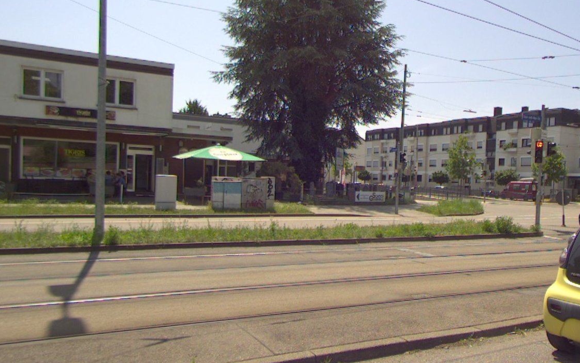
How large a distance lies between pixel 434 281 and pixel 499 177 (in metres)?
71.9

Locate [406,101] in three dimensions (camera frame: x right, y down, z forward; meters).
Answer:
(8.95, -5.88, 38.37)

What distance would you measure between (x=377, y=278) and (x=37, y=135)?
24260 mm

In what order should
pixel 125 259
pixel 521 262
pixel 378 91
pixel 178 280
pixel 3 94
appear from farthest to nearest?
pixel 378 91 > pixel 3 94 > pixel 521 262 > pixel 125 259 > pixel 178 280

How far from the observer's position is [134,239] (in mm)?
10431

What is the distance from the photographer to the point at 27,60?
25172mm

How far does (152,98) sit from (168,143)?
4109mm

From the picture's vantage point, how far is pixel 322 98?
3805cm

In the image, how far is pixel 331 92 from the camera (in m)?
37.4

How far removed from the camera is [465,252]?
10817mm

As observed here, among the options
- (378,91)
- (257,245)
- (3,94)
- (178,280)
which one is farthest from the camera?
(378,91)

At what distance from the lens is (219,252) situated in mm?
9880

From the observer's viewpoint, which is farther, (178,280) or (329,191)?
(329,191)

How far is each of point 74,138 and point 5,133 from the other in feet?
10.3

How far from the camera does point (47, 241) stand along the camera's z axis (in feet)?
32.1

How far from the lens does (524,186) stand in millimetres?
63482

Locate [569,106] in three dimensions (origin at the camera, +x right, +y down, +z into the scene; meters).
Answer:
(40.33, -10.46, 70.11)

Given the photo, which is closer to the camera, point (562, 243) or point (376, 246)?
point (562, 243)

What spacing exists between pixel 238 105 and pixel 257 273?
35.4 m

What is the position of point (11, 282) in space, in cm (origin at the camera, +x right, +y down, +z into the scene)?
(-353, 125, 689)

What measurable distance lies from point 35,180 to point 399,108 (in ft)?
96.3

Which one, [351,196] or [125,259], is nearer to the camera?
[125,259]

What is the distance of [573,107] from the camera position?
7026 centimetres
